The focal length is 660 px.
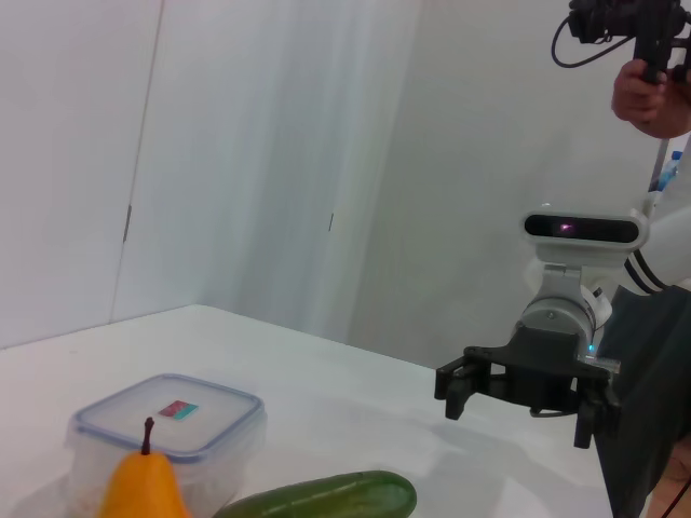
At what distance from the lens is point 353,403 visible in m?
0.721

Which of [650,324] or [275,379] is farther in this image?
[650,324]

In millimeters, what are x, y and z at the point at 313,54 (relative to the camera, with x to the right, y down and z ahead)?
(-42, -348, 1105)

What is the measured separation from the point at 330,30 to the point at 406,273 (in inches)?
29.79

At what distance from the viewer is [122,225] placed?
74.3 cm

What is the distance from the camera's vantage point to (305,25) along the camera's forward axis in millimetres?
1046

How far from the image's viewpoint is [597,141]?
166.0 centimetres

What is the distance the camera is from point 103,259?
0.731 meters

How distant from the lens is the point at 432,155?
1.708 metres

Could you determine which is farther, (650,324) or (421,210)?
(421,210)

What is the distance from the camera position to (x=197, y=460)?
0.394m

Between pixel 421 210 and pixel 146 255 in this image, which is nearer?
pixel 146 255

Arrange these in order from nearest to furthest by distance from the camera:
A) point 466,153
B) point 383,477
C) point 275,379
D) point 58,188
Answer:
point 383,477
point 58,188
point 275,379
point 466,153

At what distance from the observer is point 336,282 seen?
153.9 cm

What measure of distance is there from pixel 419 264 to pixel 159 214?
1.026 m

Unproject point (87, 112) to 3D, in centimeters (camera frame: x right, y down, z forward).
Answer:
(-24.4, -14.6, 64.7)

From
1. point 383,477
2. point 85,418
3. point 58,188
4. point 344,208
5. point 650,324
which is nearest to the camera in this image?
point 85,418

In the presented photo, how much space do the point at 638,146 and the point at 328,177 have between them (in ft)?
2.751

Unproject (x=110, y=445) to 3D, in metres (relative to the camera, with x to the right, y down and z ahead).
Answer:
(-0.137, 0.110, 0.398)

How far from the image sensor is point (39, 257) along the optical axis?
641mm

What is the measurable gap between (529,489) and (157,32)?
0.592 m

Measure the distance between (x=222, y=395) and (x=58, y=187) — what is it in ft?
0.965
